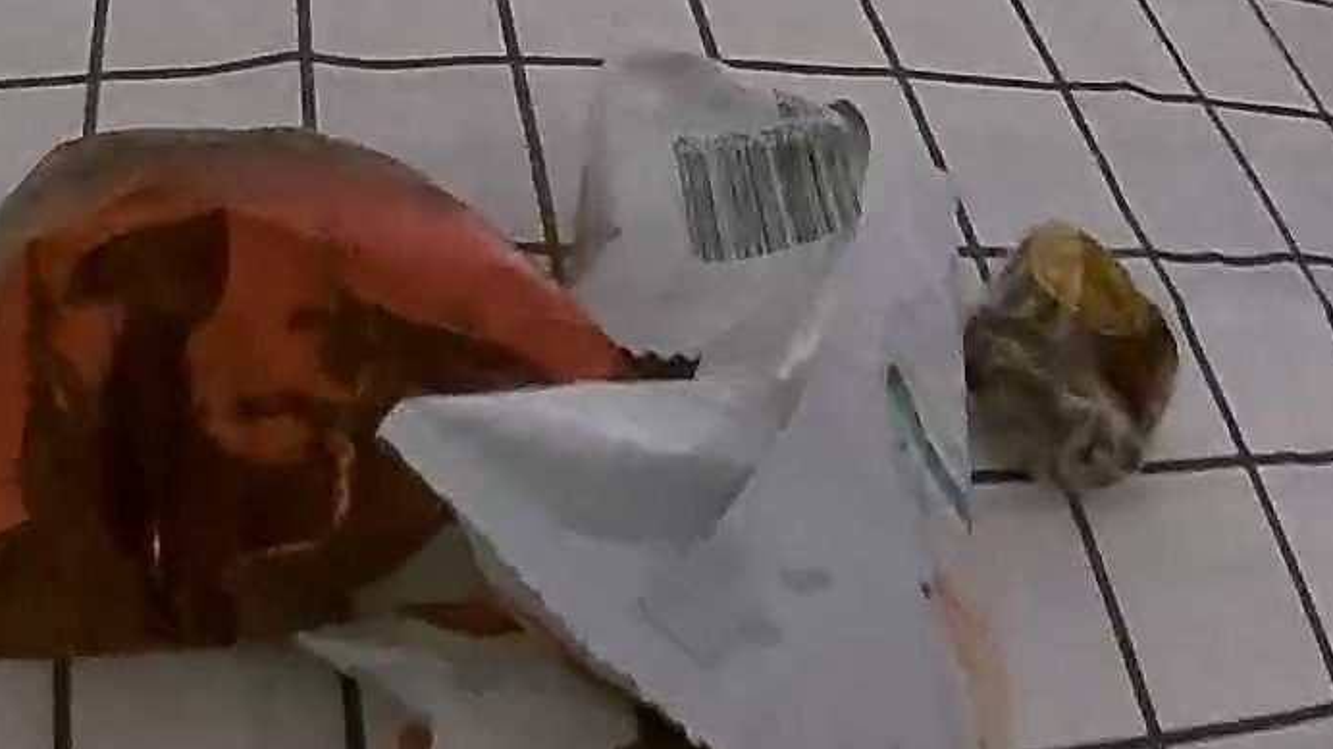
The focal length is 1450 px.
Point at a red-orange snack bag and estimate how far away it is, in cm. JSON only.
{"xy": [131, 447], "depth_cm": 14.7}
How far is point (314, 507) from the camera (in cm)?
15.5
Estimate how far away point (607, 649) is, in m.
0.13
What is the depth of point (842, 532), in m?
0.14
